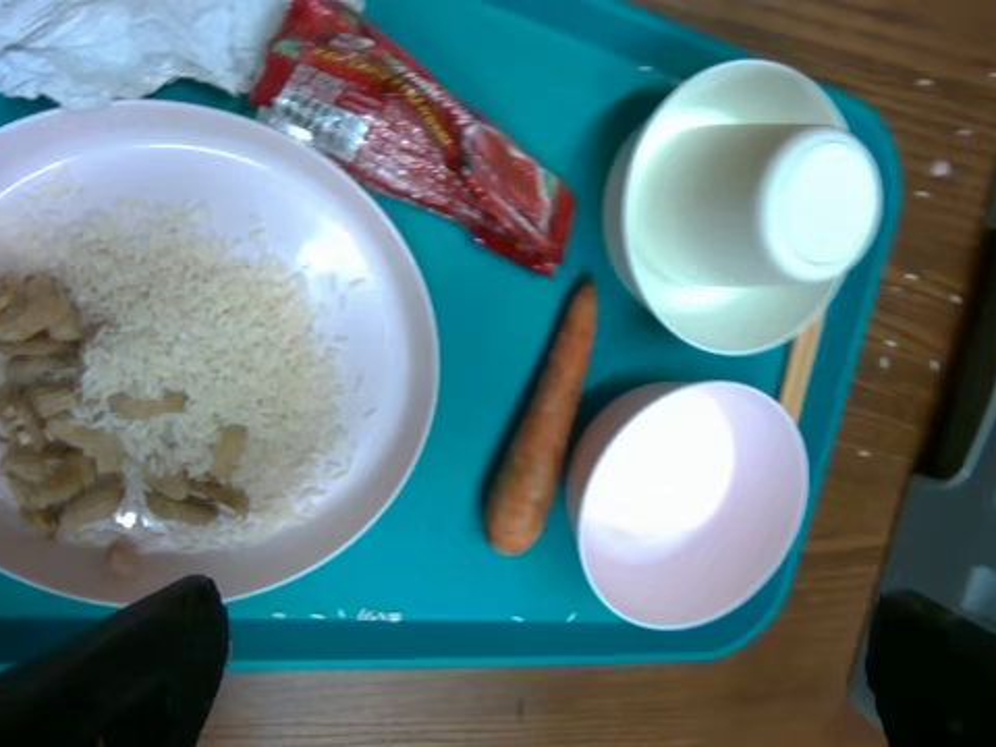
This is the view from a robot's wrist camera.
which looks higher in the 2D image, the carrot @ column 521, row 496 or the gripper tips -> The carrot @ column 521, row 496.
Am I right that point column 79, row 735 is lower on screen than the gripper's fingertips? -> Yes.
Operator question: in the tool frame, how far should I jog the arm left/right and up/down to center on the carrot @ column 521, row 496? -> 0.5 in left, 4.2 in down.
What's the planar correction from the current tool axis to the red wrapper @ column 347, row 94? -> 2.9 in left, 2.2 in up.
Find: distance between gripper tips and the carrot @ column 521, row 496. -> 7.9 in.
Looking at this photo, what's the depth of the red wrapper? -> 9.6 in.
